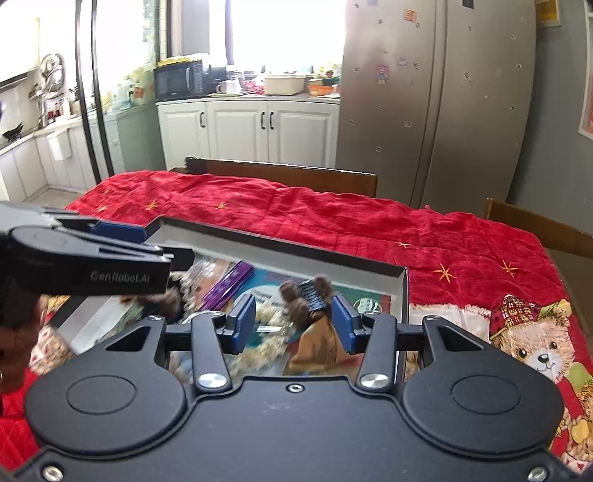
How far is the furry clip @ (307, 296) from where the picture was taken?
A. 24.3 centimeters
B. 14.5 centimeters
A
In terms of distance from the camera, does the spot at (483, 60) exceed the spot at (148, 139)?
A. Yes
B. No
B
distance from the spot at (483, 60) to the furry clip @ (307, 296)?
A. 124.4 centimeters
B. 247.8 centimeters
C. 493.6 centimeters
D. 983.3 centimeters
A
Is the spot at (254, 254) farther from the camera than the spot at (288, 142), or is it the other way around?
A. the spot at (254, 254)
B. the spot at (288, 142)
B
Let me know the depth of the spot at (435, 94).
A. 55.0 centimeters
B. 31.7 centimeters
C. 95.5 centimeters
C
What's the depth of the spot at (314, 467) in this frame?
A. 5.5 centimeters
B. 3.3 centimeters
B
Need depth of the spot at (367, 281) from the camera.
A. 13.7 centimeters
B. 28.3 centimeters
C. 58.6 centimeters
B
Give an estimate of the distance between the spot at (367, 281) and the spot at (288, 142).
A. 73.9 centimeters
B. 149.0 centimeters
B
